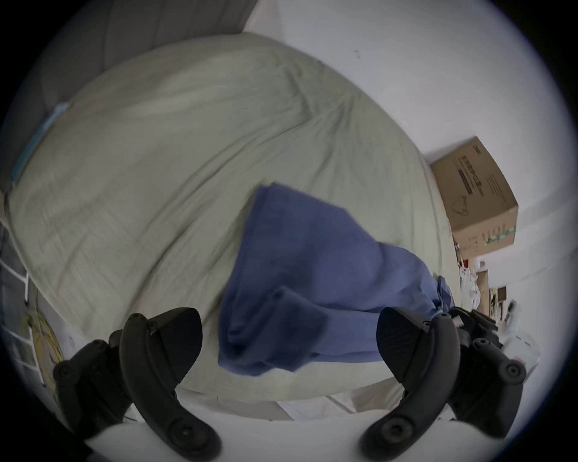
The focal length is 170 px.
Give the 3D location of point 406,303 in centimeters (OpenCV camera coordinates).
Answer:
(19.3, 11.7, 22.2)

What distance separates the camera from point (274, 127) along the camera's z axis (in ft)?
0.691

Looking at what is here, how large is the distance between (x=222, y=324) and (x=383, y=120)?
0.877 m

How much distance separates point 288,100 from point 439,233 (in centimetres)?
63.8

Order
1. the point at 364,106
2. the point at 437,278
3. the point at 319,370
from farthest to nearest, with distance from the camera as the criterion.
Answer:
the point at 364,106, the point at 437,278, the point at 319,370

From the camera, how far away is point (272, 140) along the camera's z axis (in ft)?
0.656

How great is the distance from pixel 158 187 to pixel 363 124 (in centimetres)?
50.5

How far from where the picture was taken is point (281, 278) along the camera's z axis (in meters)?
0.146

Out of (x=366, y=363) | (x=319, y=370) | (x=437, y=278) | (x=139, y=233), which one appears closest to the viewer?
(x=139, y=233)

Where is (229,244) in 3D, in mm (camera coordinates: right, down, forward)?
(-49, 10, 135)

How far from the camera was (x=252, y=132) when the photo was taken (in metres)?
0.189

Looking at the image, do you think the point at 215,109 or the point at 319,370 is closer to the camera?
the point at 319,370

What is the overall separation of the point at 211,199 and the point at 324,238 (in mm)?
119

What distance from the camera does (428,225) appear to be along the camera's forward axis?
0.412 meters

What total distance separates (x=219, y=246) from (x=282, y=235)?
0.059m

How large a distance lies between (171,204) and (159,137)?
0.087 metres

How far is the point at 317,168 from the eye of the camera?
222mm

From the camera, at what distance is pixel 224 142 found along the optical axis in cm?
16.5

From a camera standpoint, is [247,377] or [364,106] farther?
[364,106]

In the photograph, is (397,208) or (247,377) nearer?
(247,377)

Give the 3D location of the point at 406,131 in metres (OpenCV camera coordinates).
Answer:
(0.772, -0.660, 0.828)

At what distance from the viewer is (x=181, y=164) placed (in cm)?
13.4

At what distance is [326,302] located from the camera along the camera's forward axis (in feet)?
0.521
